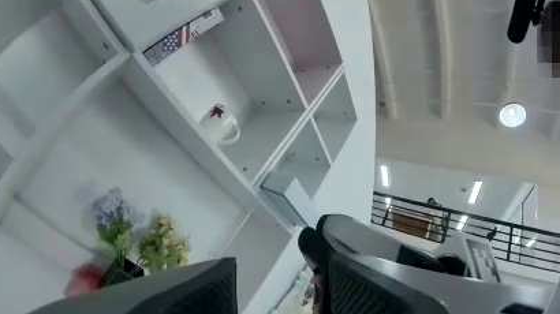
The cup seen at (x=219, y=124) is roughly ten centimetres across.
